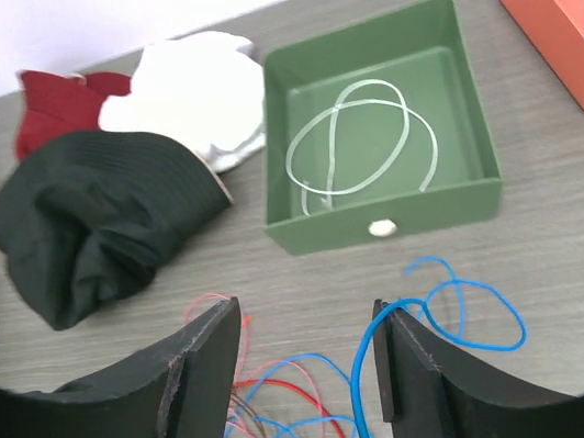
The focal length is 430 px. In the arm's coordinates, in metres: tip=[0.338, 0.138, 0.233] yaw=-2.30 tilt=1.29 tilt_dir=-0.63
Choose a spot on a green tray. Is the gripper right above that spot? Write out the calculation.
Green tray: at (408, 48)
Spot straight below the gripper: (404, 386)
Offset right in the picture ≈ 0.033 m
Offset up in the picture ≈ 0.317 m
Picture right, in the arm's axes = (cos(yaw), sin(yaw)) = (cos(-2.30), sin(-2.30)) = (-0.666, -0.746)
Picture up, in the arm's axes = (-sin(yaw), cos(yaw)) = (0.746, -0.666)
Move = offset right × picture right + offset up × picture up = 0.033 × (-0.666, -0.746) + 0.317 × (0.746, -0.666) = (0.215, -0.236) m
Target = tip + move = (0.338, 0.138) + (0.215, -0.236) = (0.553, -0.098) m
Length of the move = √(0.215² + (-0.236)²) = 0.319 m
Lined up (within 0.02 m)? 0.319 ≥ 0.02, so no
